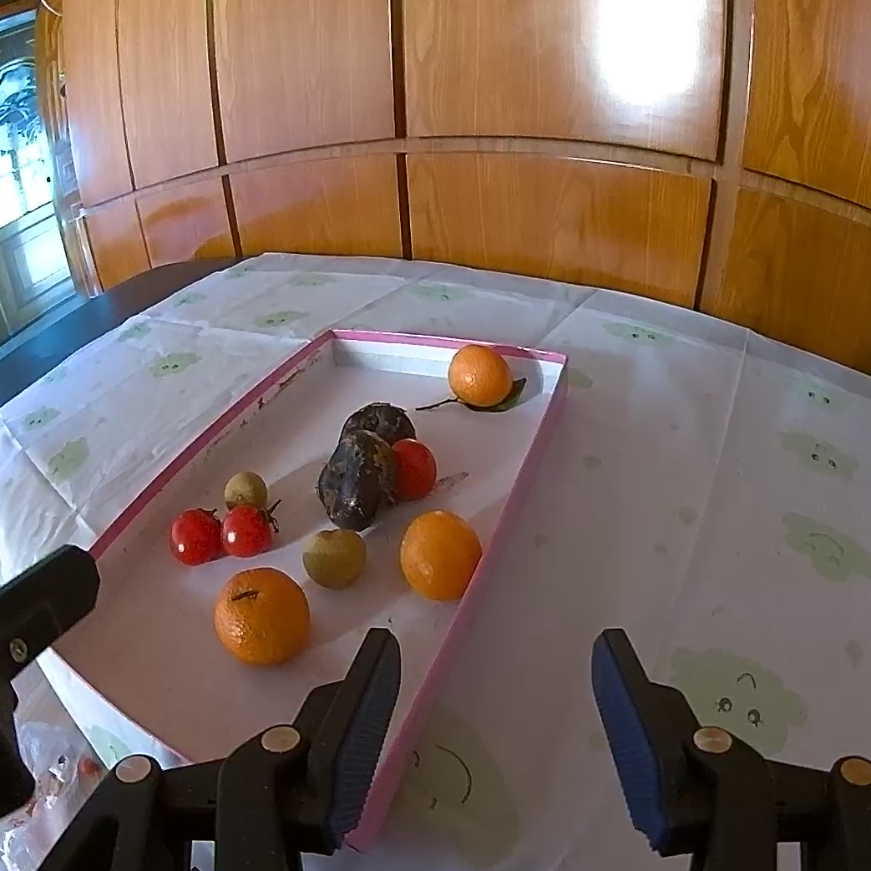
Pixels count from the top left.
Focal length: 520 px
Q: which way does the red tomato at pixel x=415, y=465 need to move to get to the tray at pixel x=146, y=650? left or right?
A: Left.
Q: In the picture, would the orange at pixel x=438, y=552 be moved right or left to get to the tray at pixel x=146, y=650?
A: Left.
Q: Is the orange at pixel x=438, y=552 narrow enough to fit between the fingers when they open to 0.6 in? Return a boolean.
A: False
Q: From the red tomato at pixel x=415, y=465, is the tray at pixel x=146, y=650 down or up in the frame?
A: Down.
